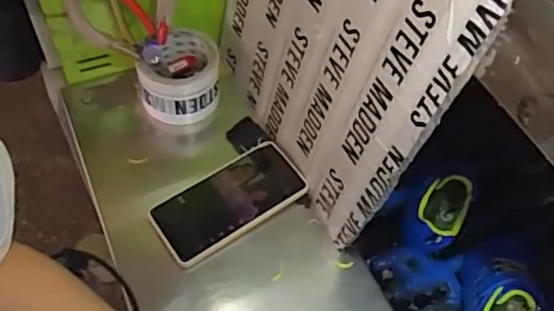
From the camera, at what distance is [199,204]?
23.00 inches

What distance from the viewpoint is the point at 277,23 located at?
58.4 centimetres

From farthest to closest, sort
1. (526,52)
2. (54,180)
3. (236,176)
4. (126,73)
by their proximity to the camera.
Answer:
(54,180) > (126,73) > (236,176) > (526,52)

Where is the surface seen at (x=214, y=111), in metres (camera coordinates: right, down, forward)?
(-0.081, -0.056, 0.684)

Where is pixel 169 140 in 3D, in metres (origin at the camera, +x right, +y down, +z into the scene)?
(-0.141, -0.019, 0.696)

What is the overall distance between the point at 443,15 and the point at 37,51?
551mm

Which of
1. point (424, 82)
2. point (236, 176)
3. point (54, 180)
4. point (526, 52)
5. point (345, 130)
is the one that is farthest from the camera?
point (54, 180)

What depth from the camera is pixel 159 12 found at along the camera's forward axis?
0.60 m

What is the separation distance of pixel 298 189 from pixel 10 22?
1.326ft

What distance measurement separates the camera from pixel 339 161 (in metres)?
0.54

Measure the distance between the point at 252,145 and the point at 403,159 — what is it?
0.758 ft

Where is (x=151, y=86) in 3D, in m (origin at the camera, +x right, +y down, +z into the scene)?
(-0.145, -0.079, 0.615)

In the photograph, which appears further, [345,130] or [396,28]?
[345,130]

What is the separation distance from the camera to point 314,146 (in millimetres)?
579

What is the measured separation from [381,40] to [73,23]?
1.157ft

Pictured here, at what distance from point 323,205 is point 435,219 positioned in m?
0.12

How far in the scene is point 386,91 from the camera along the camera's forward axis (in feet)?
1.46

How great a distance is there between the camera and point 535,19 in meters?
0.32

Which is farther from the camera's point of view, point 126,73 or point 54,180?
point 54,180

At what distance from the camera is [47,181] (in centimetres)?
147.3

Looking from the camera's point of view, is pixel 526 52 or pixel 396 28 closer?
pixel 526 52

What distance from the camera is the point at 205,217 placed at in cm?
57.4

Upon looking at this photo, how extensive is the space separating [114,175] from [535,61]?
64.3 centimetres
